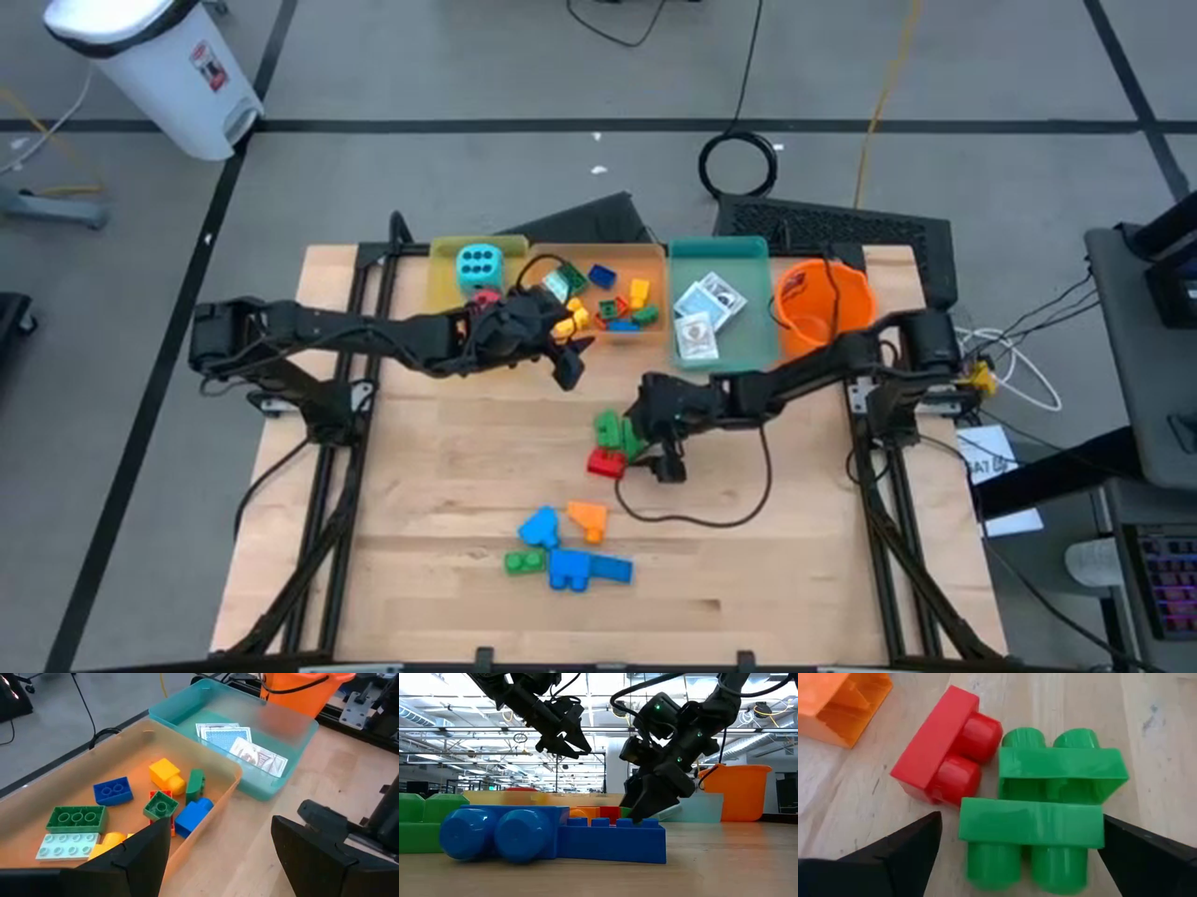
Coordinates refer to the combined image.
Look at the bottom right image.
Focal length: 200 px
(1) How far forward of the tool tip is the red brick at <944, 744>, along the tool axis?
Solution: 0.6 cm more.
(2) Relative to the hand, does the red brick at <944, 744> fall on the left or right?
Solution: Left for the red brick at <944, 744>.
